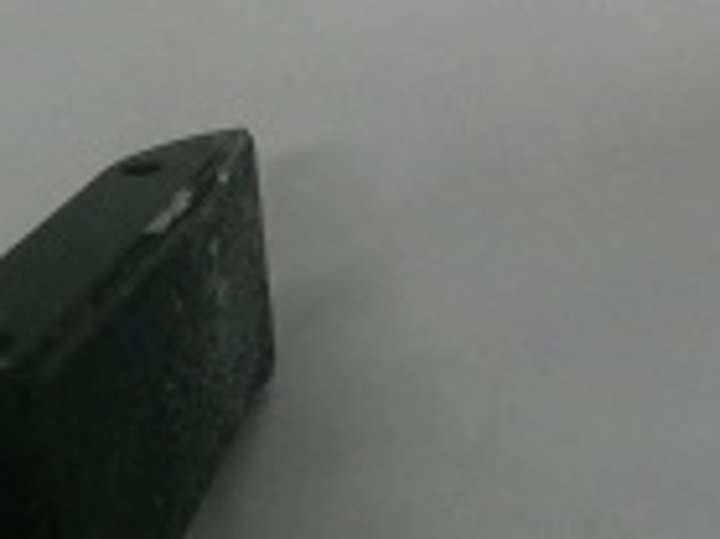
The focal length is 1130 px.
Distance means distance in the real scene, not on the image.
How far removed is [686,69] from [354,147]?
39 mm

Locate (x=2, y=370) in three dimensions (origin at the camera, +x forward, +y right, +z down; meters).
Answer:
(0.069, -0.019, 0.005)

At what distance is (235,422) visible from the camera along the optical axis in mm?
101

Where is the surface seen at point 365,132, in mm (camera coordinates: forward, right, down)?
(129, 1, -16)

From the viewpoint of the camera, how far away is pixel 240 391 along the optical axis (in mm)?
100

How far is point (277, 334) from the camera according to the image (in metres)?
0.12

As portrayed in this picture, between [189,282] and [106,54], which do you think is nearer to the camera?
[189,282]

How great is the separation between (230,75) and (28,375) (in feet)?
0.23

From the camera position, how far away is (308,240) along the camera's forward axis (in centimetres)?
12.7

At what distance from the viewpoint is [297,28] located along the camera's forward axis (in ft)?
0.44

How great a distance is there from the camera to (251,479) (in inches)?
4.79

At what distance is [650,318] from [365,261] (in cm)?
3.1

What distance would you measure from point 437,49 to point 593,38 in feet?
0.06

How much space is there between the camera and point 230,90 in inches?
5.24

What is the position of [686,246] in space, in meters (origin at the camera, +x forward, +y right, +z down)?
(0.118, 0.035, -0.002)

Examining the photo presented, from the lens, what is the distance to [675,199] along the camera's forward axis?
4.68 inches

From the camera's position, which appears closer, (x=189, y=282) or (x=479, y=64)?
(x=189, y=282)

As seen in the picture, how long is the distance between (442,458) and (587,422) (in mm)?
15

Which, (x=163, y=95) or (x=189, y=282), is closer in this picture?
(x=189, y=282)

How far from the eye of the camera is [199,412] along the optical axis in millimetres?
90
